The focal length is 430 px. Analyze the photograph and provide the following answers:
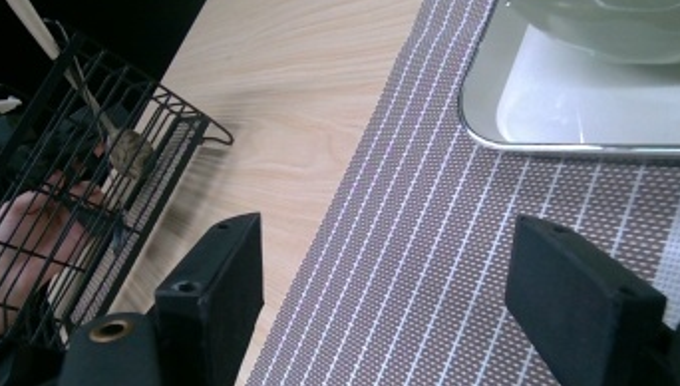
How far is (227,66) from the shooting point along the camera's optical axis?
1.527 ft

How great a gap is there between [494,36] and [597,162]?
0.072 meters

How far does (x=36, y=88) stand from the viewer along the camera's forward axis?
3.364 ft

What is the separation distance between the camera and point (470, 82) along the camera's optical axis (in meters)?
0.179

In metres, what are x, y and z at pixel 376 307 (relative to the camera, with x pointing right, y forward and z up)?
(0.016, 0.183, -0.049)

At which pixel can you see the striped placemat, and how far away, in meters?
(390,301), 0.180 meters

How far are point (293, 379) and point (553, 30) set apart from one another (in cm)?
17.4

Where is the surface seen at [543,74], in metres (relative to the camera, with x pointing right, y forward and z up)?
(0.082, 0.175, 0.048)

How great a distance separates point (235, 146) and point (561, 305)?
31.5 centimetres

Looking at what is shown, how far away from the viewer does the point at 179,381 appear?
2.76 inches

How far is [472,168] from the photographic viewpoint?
0.182m

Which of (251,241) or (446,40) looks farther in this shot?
(446,40)

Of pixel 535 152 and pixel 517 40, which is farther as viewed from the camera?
pixel 517 40

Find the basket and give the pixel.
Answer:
(50, 172)

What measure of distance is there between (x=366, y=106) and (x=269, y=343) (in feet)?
0.469

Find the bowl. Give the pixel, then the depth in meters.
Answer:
(639, 10), 0.102 meters

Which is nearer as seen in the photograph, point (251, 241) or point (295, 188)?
point (251, 241)

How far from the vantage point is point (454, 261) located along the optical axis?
0.549 ft

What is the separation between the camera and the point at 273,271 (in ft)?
0.810

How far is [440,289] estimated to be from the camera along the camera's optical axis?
166 mm
